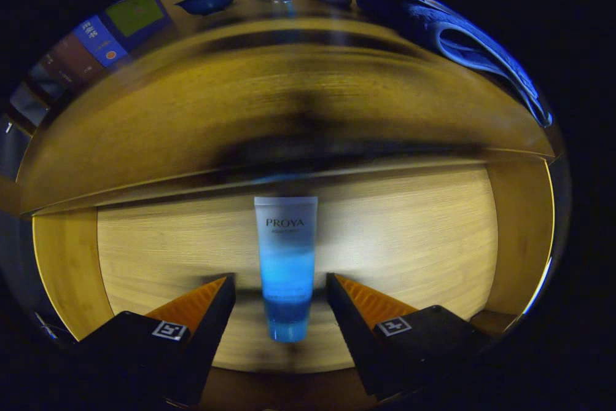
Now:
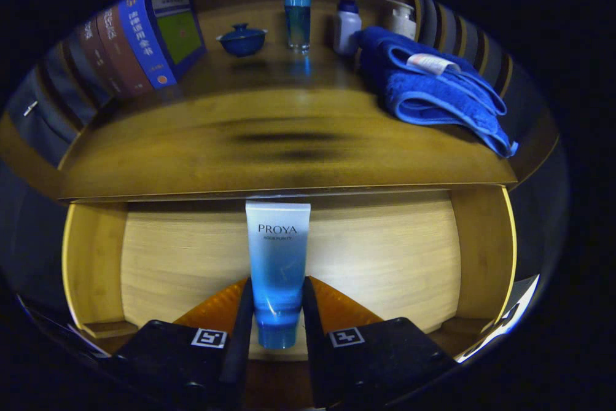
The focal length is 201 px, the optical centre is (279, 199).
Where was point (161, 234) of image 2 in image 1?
[138, 234]
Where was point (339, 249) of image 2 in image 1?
[361, 239]
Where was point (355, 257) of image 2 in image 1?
[382, 248]
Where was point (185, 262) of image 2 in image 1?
[168, 266]
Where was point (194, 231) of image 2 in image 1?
[171, 228]
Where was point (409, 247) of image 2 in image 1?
[444, 231]
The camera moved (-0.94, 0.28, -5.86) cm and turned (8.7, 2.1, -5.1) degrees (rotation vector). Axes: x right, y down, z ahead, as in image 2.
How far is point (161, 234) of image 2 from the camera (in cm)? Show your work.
Match in image 1: (138, 234)
Lens distortion: too large to triangulate
Depth ≈ 20.8 cm
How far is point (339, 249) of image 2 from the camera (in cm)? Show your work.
Match in image 1: (361, 239)
Lens distortion: too large to triangulate
Depth ≈ 19.8 cm
